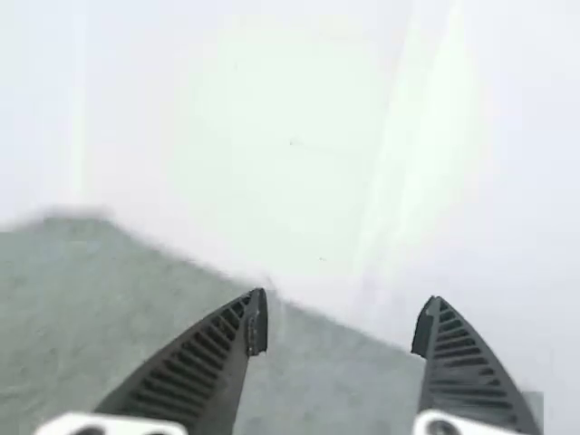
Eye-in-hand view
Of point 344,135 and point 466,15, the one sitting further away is point 344,135.
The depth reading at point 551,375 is 33.5 centimetres.
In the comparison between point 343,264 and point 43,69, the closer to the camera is point 343,264.
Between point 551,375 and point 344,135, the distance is 26.0 centimetres.
